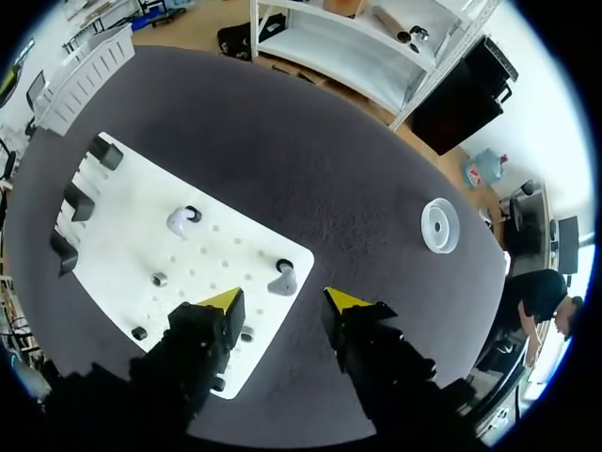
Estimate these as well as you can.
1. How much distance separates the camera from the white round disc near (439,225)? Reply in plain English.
I'd estimate 180 millimetres.
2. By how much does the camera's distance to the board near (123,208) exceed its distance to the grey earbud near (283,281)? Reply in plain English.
Just about 23 millimetres.
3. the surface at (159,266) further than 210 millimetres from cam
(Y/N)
N
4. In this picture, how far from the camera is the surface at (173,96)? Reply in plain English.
About 175 millimetres from the camera.
